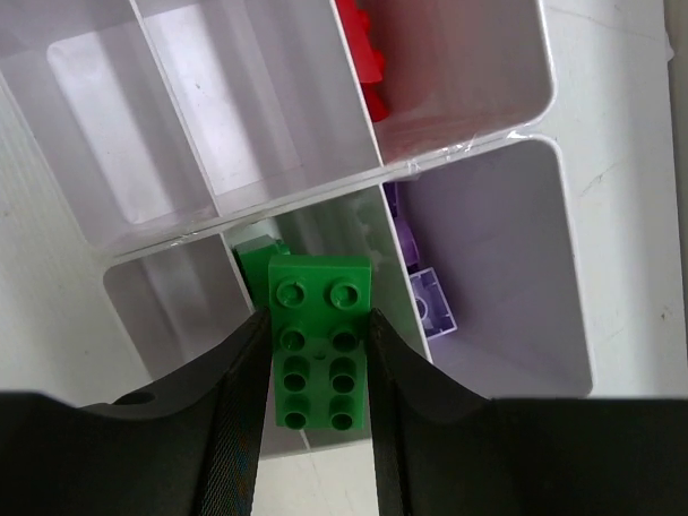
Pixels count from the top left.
<question>What's the camera depth reading for pixel <119, 470> in mm? A rough figure will do. Leave out the unit.</question>
<answer>50</answer>
<question>How distant is pixel <603, 72> from pixel <664, 345> in mm? A rough figure will do. Leave out the unit.</question>
<answer>220</answer>
<question>For this image, determine the depth of pixel <333, 257>. I need it in mm. A rough figure will do. Leave out the unit.</question>
<answer>141</answer>
<question>What depth would a depth sensor at the camera report for pixel <436, 119> in mm? A rough figure will do. Leave out the unit.</question>
<answer>173</answer>
<question>Is pixel <266, 505> set back farther from the camera than pixel <664, 345>?</question>
<answer>no</answer>
<question>what depth is pixel <603, 72> at
I need it in mm. A rough figure will do. Leave out the unit.</question>
<answer>288</answer>
<question>distance from camera to pixel <458, 493> in mm? A rough figure will do. Leave out the unit.</question>
<answer>49</answer>
<question>distance from pixel <119, 470> to pixel <436, 119> in mm? A rough figure will do. Leave out the unit.</question>
<answer>158</answer>
